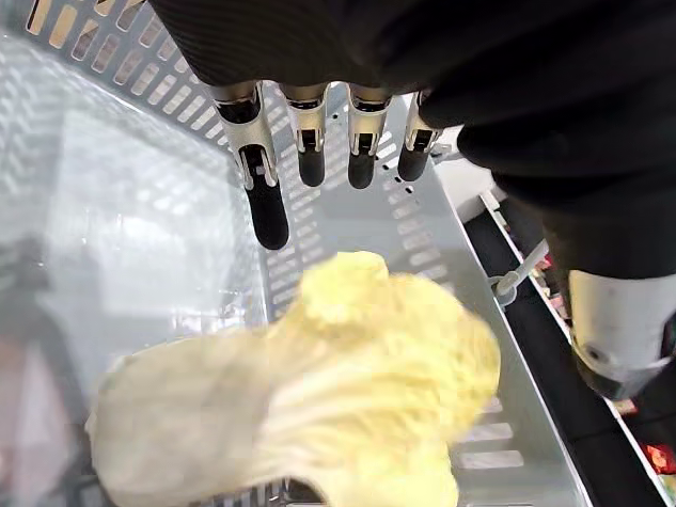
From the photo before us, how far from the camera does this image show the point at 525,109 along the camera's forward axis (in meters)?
0.05

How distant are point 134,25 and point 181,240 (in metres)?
0.17

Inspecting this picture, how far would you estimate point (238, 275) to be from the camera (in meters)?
0.31

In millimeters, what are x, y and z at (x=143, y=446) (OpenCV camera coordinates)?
(-86, 85, 143)

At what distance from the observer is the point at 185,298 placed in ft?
0.86

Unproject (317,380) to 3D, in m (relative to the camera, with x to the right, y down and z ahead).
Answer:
(-0.009, 0.056, 0.141)

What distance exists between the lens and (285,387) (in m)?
0.14

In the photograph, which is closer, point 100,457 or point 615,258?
point 615,258

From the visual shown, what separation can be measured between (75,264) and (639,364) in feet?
0.91

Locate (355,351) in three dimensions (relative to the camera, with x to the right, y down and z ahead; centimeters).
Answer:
(0.8, 4.4, 14.3)

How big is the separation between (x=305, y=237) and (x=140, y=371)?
18.9 centimetres

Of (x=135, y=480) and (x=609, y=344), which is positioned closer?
(x=609, y=344)

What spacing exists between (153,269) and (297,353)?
0.543 feet

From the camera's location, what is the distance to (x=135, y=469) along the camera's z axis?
0.14 metres

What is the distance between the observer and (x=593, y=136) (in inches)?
1.87

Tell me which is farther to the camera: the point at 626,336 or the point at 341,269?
the point at 341,269

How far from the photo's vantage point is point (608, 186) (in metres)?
0.05

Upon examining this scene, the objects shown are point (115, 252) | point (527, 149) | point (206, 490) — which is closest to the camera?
point (527, 149)

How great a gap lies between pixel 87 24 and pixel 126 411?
0.918 ft

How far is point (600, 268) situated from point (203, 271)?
0.926ft

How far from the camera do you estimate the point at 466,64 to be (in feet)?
0.17

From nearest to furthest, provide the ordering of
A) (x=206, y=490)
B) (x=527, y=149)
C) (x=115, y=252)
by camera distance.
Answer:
(x=527, y=149) < (x=206, y=490) < (x=115, y=252)

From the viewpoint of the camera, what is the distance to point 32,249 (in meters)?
0.20
